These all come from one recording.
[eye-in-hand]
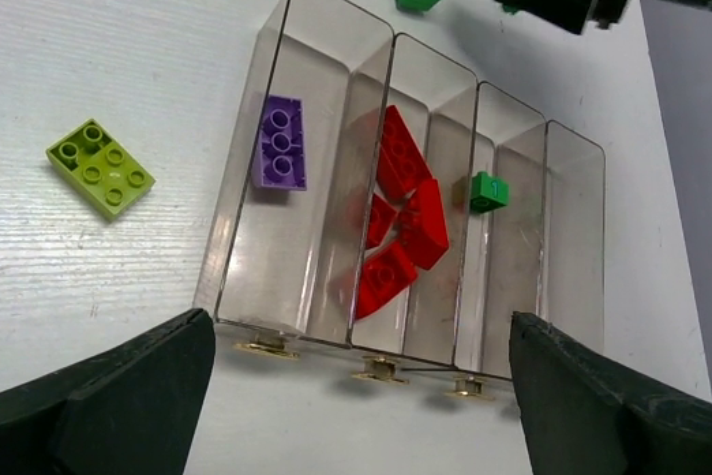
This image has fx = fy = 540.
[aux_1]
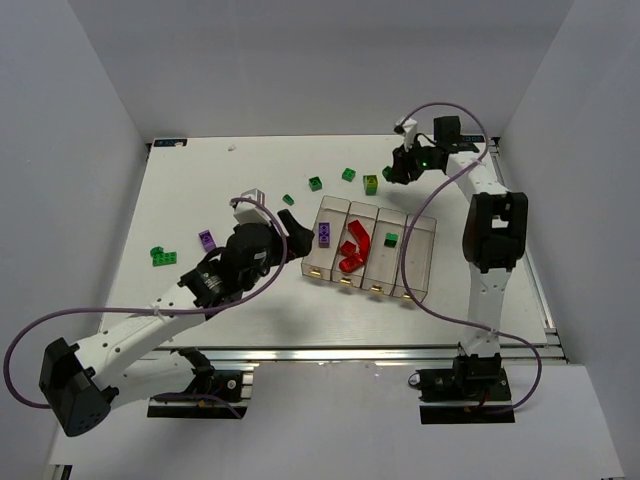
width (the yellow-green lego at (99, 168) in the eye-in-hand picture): 3.4 cm
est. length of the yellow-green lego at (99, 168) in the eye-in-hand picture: 5.0 cm
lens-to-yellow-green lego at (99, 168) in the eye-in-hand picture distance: 29.1 cm
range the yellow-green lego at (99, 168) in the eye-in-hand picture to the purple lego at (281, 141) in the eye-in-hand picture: 11.4 cm
